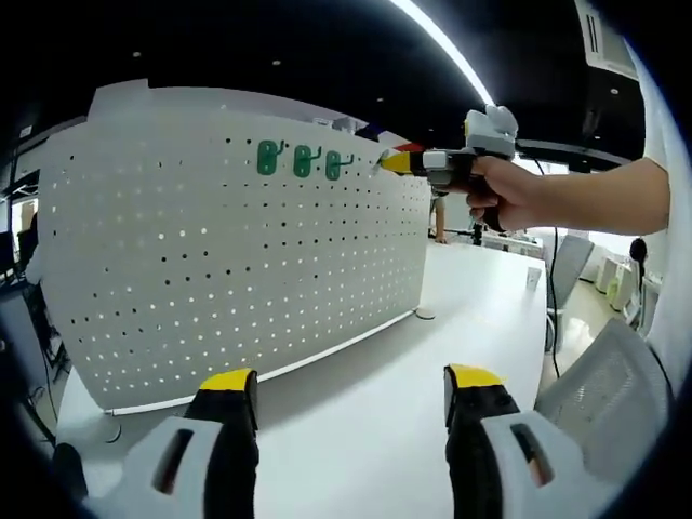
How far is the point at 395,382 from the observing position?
32.2 centimetres

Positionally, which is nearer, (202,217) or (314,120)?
(202,217)

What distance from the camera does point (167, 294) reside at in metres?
0.197

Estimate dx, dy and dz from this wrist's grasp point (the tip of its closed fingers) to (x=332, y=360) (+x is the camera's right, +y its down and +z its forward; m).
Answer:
(-0.026, 0.118, 0.251)

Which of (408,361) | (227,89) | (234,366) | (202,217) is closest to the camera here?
(202,217)

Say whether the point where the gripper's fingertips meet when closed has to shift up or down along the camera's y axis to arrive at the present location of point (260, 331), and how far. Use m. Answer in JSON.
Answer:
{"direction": "down", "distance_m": 0.043}

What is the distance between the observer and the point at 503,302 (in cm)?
61.7

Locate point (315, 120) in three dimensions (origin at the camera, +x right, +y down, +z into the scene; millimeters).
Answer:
(-391, -1683, 2288)

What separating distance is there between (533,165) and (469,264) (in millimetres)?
4987

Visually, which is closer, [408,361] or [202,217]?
[202,217]

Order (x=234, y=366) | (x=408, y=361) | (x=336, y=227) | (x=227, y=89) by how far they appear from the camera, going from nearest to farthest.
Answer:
(x=234, y=366) < (x=336, y=227) < (x=408, y=361) < (x=227, y=89)

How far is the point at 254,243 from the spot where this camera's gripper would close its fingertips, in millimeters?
193

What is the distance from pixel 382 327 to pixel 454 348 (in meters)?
0.167

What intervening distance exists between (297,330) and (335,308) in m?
0.076

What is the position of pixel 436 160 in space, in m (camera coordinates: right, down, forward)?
(0.107, -0.126, 0.244)

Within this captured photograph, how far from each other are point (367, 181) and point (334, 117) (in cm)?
340.7

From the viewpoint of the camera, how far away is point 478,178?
0.806 ft

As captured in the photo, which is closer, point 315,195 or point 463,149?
point 463,149

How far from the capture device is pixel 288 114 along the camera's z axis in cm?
251.2

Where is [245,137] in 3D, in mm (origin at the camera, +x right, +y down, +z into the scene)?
(-120, -148, 220)

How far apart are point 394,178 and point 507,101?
12.645 feet

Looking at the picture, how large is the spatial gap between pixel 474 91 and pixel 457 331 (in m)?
3.637

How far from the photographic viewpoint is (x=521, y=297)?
644 mm

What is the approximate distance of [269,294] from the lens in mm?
292

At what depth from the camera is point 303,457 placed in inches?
7.27

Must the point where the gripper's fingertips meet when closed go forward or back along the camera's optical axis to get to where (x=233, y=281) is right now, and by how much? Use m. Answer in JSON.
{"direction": "forward", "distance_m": 0.128}

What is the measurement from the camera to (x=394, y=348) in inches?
16.28
